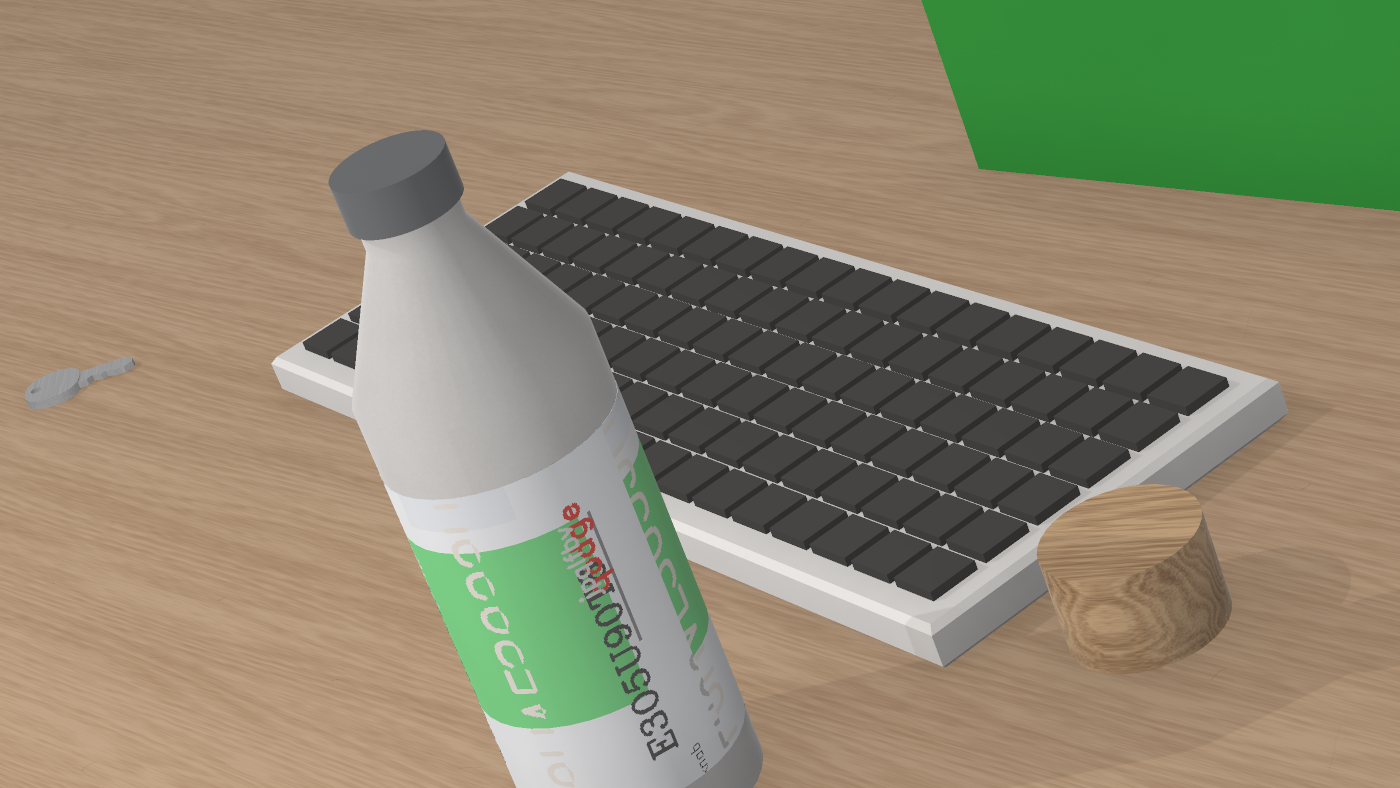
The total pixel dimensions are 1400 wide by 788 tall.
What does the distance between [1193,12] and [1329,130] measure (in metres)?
0.054

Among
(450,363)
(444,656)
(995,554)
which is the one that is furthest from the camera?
(444,656)

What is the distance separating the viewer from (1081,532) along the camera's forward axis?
102.4 centimetres

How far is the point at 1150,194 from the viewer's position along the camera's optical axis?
1242mm

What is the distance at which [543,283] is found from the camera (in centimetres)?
97.4

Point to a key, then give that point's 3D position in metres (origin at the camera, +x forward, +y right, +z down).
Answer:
(70,383), at (1.387, -0.220, -0.004)

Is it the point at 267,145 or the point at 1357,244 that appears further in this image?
the point at 267,145

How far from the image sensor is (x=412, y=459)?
3.167 feet

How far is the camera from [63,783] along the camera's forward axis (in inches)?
45.30

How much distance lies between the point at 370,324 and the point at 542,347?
0.043 meters

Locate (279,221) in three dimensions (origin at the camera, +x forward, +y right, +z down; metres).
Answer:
(1.459, -0.154, -0.063)

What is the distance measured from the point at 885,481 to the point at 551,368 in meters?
0.172

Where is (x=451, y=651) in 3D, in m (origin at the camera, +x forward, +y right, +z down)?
(1.141, -0.071, 0.074)

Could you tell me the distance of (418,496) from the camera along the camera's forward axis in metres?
0.973

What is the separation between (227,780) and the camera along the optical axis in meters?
1.120

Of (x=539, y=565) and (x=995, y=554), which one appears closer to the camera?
(x=539, y=565)

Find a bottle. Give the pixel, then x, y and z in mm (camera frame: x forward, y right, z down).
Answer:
(530, 497), at (966, -41, 25)

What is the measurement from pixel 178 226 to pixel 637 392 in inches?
13.36

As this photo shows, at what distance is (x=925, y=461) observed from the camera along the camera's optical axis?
1.112 metres
